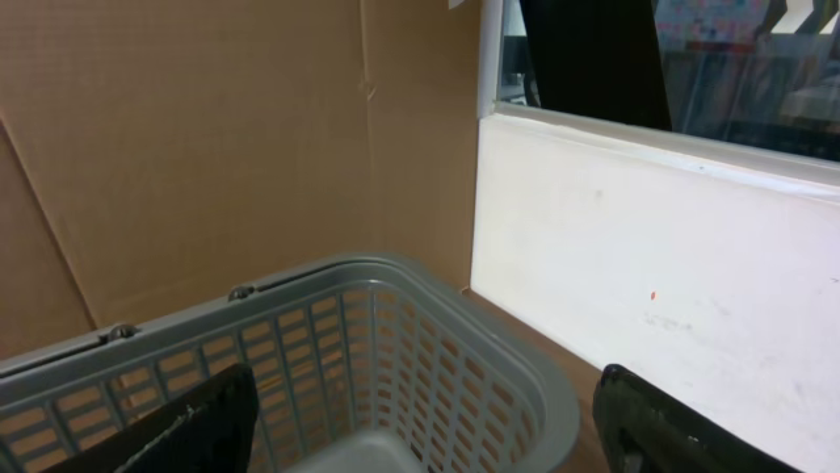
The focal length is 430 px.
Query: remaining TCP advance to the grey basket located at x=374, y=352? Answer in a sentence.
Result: Projected onto the approach axis, the distance from the fingertips to the grey basket located at x=374, y=352 comes to 31.4 cm.
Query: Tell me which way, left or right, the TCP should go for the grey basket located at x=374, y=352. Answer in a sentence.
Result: Relative to the gripper, the grey basket located at x=374, y=352 is on the left.
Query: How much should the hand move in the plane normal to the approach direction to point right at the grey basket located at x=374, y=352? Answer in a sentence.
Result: Aligning the claw with the grey basket located at x=374, y=352 in the gripper's own frame takes 5.6 cm left and 26.6 cm down.
